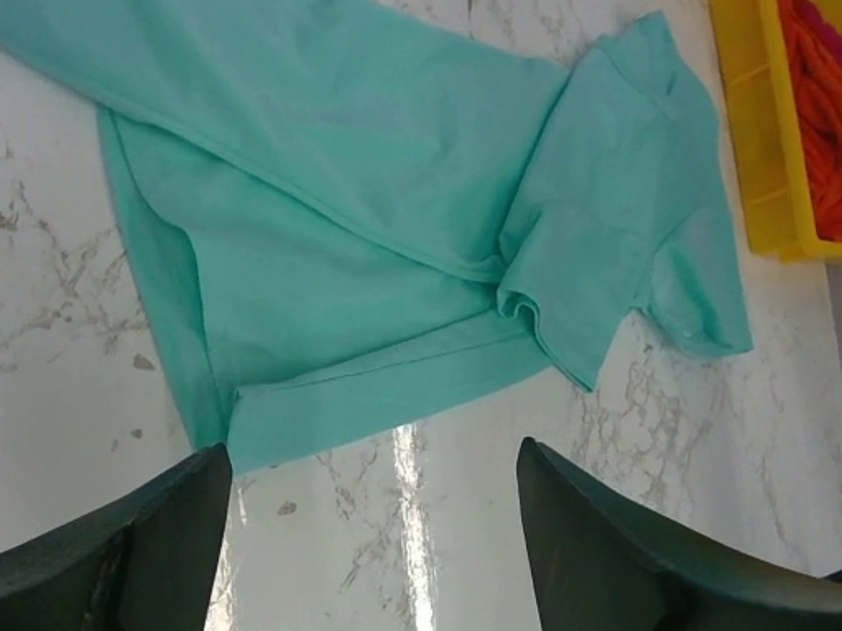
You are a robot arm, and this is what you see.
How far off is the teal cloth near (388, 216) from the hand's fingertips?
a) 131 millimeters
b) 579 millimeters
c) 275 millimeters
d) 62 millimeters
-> c
